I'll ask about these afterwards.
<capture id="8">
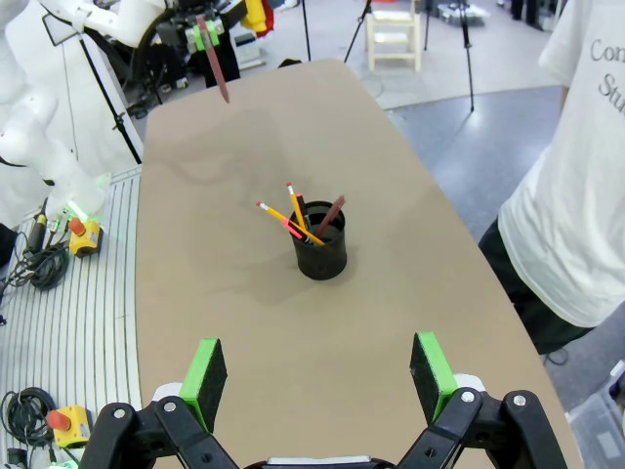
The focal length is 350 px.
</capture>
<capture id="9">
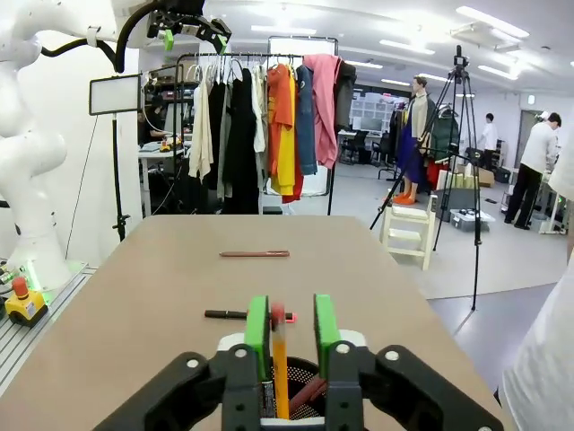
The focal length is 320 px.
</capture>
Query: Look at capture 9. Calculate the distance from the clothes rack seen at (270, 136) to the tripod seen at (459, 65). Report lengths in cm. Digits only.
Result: 144.8
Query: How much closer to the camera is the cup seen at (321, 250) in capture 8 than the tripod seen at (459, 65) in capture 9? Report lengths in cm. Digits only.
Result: 137.0
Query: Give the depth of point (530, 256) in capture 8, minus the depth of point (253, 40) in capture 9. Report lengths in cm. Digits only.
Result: -478.0
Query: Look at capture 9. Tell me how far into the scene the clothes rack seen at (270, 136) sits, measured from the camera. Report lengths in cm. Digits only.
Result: 179.2
